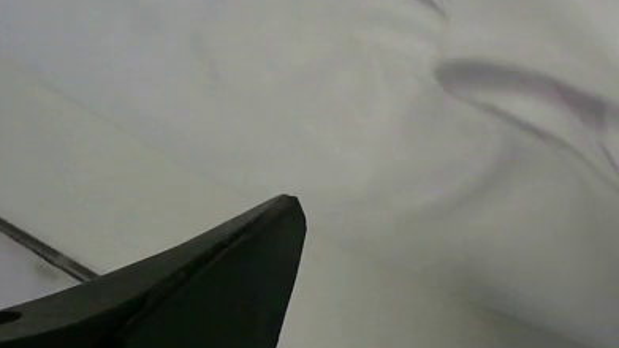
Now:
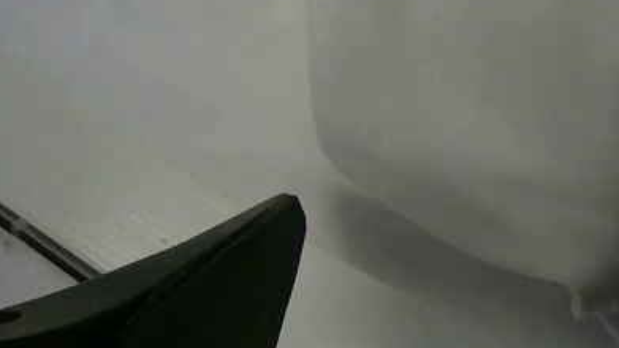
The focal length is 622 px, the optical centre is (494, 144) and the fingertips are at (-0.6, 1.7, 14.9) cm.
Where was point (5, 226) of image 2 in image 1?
[48, 261]
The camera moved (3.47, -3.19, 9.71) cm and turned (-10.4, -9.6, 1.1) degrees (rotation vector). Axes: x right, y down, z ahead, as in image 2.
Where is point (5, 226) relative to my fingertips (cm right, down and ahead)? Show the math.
In image 1: (48, 261)
Lens distortion: small
Without the rotation = (48, 261) rotated by (10.4, 9.6, -1.1) degrees = (197, 148)
Shift in x = 197 − 5 = 192 px
Pixels from centre = 197 − 494 = -297 px
Depth = (focal length × move right − pixels from centre × move ahead) ÷ shift = (622 × 3.47 − (-297) × 9.71) ÷ 192 = (2158.34 − (-2883.87)) ÷ 192 = 5042.21 ÷ 192 = 26.3 cm
Right of the camera ≈ -21.0 cm
Down from the camera ≈ 3.6 cm
Offset = (right, down, depth) − fingertips = (-21.0, 3.6, 26.3) − (-0.6, 1.7, 14.9) = (-20.4, 1.9, 11.4) cm
Between the fingers? no
